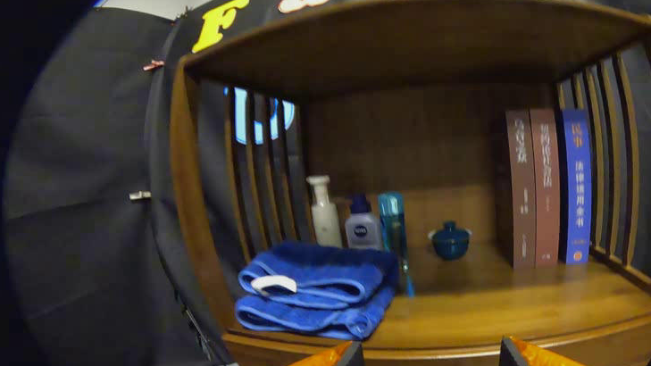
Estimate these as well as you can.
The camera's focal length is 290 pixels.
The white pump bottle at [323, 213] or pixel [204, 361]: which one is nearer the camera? the white pump bottle at [323, 213]
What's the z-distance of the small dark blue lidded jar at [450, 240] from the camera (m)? 0.417 m
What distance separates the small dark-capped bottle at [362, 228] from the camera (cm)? 49.0 cm
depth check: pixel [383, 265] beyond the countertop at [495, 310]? yes
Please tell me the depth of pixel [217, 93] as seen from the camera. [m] 1.112 m
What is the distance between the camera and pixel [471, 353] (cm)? 19.3 cm
